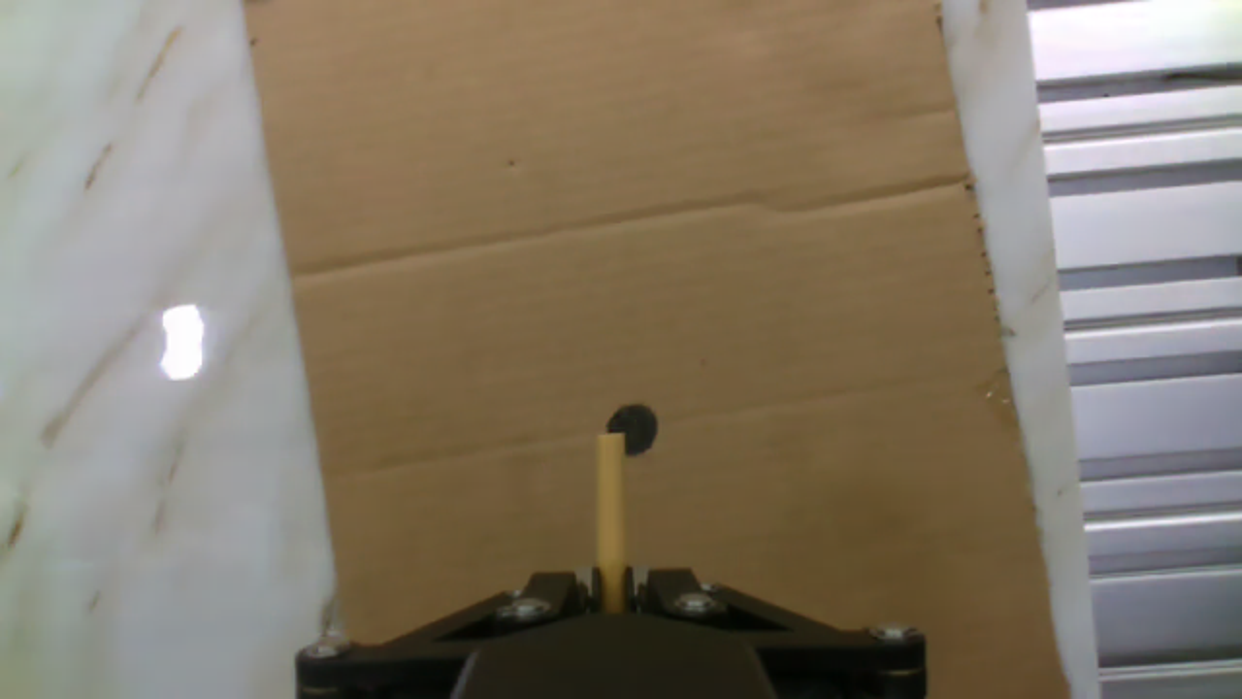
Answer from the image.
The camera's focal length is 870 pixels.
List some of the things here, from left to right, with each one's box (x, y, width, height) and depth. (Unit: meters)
1. brown cardboard sheet: [248, 0, 817, 699], 0.370 m
2. black round disc: [607, 404, 51, 52], 0.365 m

